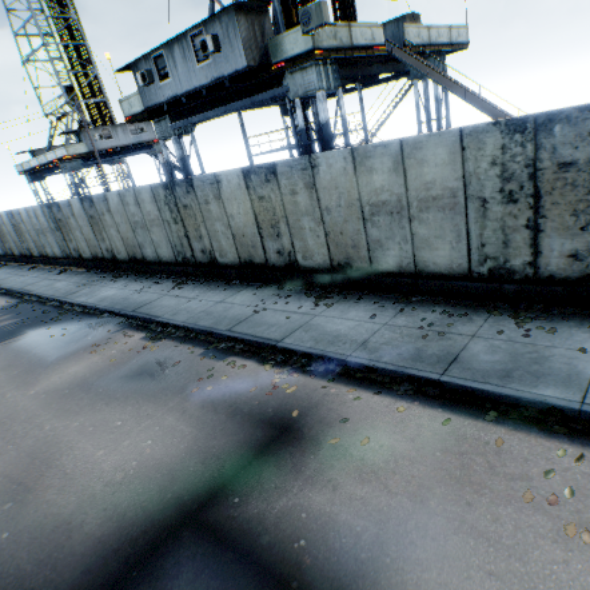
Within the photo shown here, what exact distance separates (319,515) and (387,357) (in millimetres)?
3365

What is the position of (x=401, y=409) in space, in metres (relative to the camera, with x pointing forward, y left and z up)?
(6.49, -1.66, -1.79)

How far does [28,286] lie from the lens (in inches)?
844

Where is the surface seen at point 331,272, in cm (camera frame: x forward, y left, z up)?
(1135, -99, 55)

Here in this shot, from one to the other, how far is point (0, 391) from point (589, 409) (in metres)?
12.3

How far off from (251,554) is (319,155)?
831 centimetres

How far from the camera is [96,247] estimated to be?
20.4 m

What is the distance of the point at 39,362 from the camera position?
11.9m

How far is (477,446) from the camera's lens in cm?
543

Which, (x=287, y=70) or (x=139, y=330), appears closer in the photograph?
(x=139, y=330)

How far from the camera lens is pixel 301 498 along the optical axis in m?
5.30

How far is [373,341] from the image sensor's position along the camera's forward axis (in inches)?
328

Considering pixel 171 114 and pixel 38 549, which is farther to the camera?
pixel 171 114

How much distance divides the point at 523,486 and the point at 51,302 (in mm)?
18565

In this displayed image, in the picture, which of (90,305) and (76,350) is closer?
(76,350)

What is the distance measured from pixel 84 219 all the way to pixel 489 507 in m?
20.2

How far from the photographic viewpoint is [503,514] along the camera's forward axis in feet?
14.6

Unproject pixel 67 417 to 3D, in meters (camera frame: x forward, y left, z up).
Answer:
(8.67, 4.60, -2.50)

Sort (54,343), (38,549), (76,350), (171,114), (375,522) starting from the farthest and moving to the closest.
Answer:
(171,114)
(54,343)
(76,350)
(38,549)
(375,522)

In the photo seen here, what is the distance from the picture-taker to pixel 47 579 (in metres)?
5.03

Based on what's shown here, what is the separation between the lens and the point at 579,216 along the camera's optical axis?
7166 millimetres

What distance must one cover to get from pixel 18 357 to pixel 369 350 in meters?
10.7

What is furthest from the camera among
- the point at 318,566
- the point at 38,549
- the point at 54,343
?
the point at 54,343
